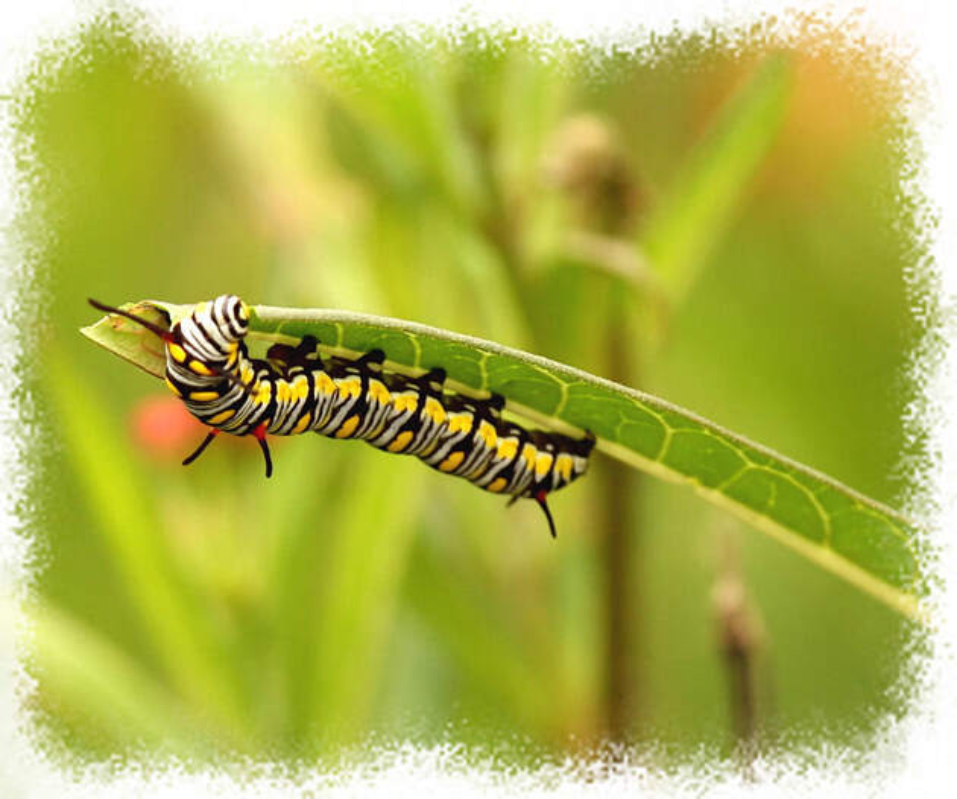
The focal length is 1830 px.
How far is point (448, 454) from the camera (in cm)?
18.2
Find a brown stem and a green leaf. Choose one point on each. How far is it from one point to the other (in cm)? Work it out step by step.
Brown stem: at (737, 652), depth: about 19.2 cm
Green leaf: at (623, 436), depth: about 16.7 cm
Gap in the image plane: about 2.7 cm
Depth gap = 19.2 - 16.7 = 2.5 cm
Distance = sqrt(gap in the image plane^2 + depth gap^2) = sqrt(2.7^2 + 2.5^2) = 3.7 cm
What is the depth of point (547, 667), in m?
0.235
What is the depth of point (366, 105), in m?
0.215
